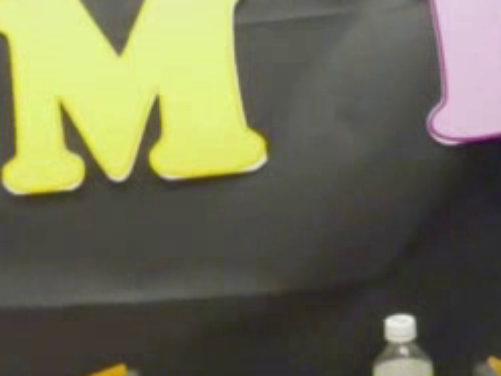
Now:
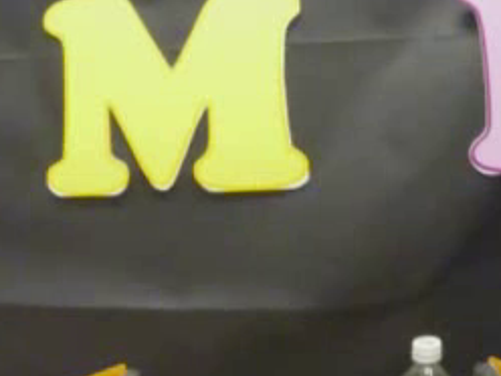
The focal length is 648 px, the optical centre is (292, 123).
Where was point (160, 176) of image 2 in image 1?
[116, 167]
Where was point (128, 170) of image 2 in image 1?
[83, 163]
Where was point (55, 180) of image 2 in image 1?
[10, 179]
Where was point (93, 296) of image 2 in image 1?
[58, 294]
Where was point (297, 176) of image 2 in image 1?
[255, 158]
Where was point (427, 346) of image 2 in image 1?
[400, 325]
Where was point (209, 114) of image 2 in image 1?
[160, 100]
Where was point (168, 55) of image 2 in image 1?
[115, 43]
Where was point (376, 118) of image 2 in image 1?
[330, 94]
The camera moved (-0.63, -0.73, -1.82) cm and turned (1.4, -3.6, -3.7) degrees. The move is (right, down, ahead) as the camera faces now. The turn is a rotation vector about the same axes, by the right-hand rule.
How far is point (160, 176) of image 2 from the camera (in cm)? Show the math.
Same point in image 1: (116, 167)
Lens distortion: too large to triangulate
Depth ≈ 84.6 cm
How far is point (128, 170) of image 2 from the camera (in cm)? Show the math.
Same point in image 1: (83, 163)
Lens distortion: too large to triangulate
Depth ≈ 85.4 cm
